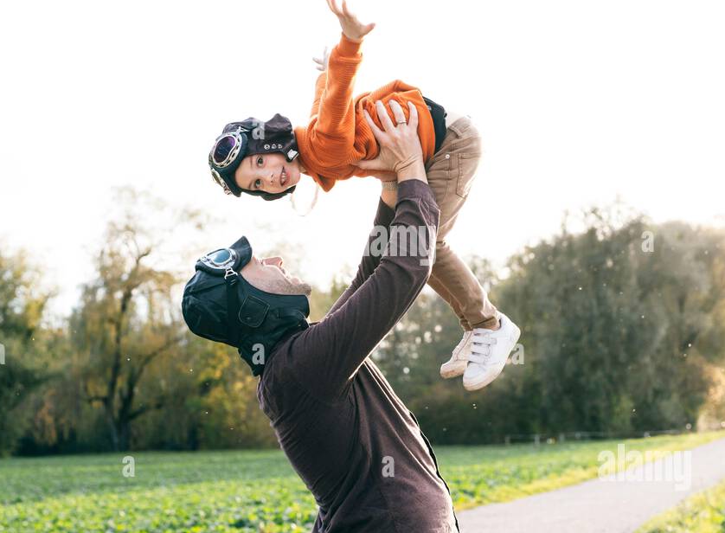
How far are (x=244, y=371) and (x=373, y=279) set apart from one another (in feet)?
130

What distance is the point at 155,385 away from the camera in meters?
46.3

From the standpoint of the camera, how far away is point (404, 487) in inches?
98.0

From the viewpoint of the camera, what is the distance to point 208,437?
48.2 meters

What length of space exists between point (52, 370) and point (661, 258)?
28836mm

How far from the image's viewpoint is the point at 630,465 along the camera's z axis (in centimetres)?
2471

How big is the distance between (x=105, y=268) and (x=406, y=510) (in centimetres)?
4305

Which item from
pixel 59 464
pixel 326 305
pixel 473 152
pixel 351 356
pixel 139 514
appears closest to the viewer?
pixel 351 356

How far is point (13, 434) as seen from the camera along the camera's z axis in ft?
156

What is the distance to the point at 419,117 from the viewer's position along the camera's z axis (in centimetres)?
268

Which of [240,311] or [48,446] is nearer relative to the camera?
[240,311]

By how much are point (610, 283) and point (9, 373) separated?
28.1 metres

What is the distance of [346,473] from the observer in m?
2.53

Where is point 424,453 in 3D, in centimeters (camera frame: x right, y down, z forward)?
(17, 50, 261)

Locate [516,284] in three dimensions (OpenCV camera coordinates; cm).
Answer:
(691, 80, 4385)

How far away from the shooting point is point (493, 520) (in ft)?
49.2

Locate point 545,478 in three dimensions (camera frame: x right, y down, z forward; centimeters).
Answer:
(407, 470, 2162)

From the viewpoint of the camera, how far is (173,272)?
42366 millimetres

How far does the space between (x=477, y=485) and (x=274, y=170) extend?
17784mm

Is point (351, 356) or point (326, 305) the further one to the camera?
point (326, 305)

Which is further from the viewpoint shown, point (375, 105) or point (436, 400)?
point (436, 400)

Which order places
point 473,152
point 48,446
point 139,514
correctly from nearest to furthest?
1. point 473,152
2. point 139,514
3. point 48,446

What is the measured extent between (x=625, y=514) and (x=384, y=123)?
13.8 metres
